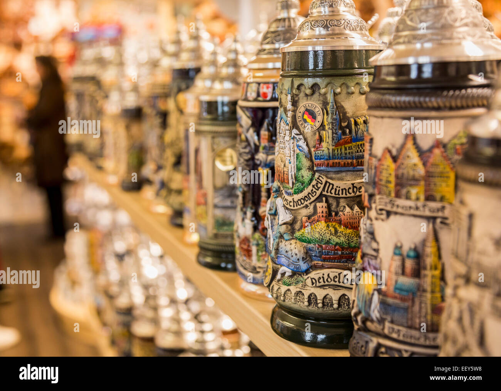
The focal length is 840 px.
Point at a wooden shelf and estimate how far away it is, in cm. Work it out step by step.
Position in the image: (204, 277)
Endpoints: (74, 156), (347, 355)
Size in pixels = sqrt((347 - 74)**2 + (355 - 156)**2) = 338 px
True size ~ 85.8 cm
Depth = focal length * true size / size in pixels = 840 * 85.8 / 338 = 213.2 cm
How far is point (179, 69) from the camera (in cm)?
249.7
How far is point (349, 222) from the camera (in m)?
1.677
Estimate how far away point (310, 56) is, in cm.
166.8
